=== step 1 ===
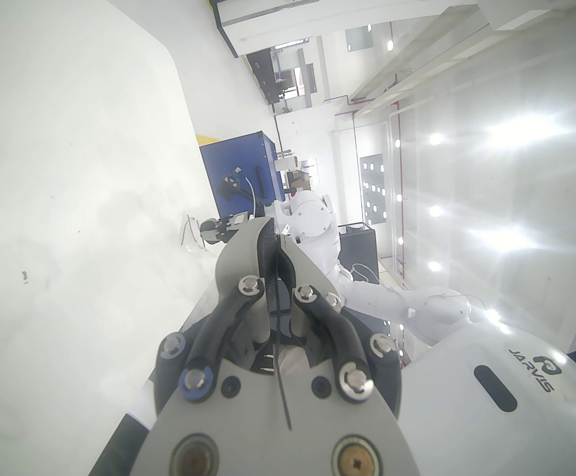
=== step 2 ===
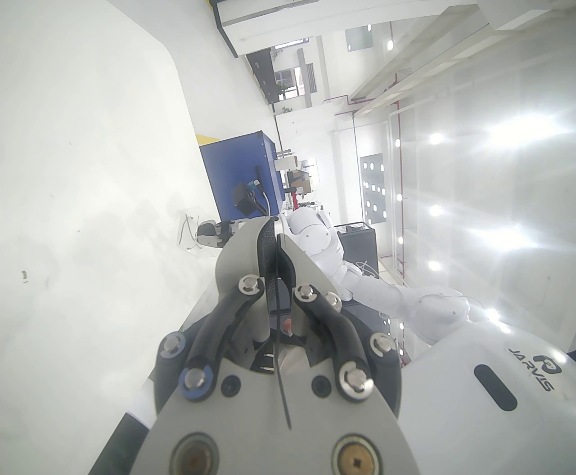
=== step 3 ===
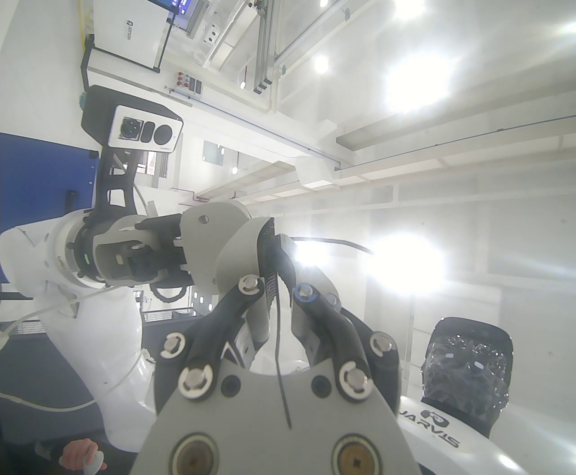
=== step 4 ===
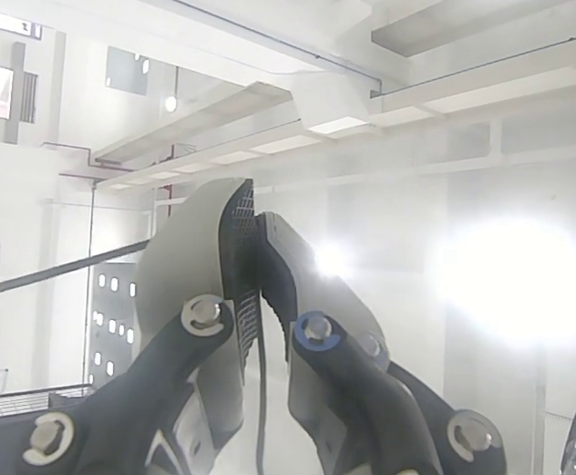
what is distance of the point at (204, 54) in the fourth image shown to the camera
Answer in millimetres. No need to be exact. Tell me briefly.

Somewhere near 4860 millimetres.

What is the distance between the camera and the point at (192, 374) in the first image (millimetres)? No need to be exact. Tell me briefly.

Estimated at 61 millimetres.

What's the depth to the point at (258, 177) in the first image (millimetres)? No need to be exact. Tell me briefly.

It's about 936 millimetres away.

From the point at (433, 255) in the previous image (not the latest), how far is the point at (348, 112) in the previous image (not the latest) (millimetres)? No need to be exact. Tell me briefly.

Roughly 3337 millimetres in a straight line.

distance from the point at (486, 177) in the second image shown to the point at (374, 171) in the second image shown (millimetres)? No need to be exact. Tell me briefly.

3218 millimetres

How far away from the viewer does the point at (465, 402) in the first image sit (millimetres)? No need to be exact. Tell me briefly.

The depth is 278 millimetres.

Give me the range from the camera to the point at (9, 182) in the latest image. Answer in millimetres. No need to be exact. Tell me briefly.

Estimated at 5933 millimetres.

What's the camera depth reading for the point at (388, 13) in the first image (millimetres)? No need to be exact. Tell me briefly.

Estimated at 3279 millimetres.

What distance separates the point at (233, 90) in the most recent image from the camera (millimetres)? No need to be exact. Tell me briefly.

Around 5718 millimetres.

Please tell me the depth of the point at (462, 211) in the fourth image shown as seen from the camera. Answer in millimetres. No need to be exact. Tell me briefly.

It's 5132 millimetres away.

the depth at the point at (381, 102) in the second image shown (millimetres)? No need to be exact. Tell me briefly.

About 5630 millimetres from the camera.

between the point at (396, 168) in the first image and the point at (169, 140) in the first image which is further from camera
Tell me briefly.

That would be the point at (396, 168) in the first image.

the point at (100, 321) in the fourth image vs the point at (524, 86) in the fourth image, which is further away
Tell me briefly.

The point at (100, 321) in the fourth image.

